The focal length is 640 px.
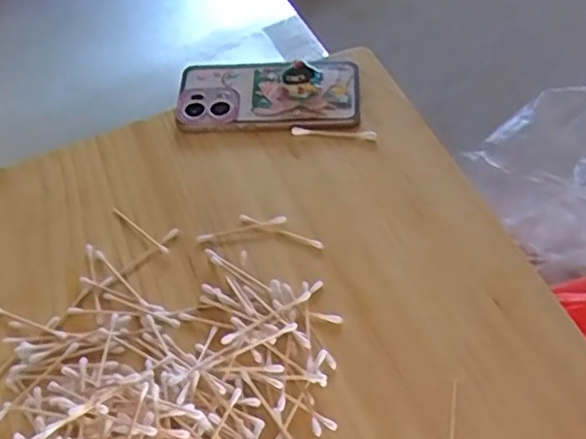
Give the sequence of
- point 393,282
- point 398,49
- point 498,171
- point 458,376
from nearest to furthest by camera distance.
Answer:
1. point 458,376
2. point 393,282
3. point 498,171
4. point 398,49

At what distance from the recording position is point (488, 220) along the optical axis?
1.649 ft

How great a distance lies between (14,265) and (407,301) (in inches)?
11.84

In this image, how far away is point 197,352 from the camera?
45.3cm

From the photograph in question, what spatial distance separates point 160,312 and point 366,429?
0.165m

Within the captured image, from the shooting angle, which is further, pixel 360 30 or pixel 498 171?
pixel 360 30

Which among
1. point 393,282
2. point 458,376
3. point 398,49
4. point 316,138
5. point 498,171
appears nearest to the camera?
point 458,376

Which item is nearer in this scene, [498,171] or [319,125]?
[319,125]

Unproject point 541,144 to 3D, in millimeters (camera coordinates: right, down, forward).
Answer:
(367, -111, 934)

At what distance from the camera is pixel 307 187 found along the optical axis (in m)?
0.527

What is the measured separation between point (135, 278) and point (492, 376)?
268 millimetres

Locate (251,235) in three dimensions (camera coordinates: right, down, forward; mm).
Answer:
(-32, 13, 505)

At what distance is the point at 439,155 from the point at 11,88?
1.907 feet

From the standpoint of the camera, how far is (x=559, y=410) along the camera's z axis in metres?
0.412

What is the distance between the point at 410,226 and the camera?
1.639 ft

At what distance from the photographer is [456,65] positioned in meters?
1.451

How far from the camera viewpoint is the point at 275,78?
58.2 cm

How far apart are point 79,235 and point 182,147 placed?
11.4 cm

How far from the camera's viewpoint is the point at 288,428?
415mm

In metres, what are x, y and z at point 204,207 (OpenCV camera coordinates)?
(-0.072, -0.010, 0.528)

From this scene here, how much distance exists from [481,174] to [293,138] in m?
0.420

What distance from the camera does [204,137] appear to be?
1.859ft

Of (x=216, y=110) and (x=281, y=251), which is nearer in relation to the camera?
(x=281, y=251)
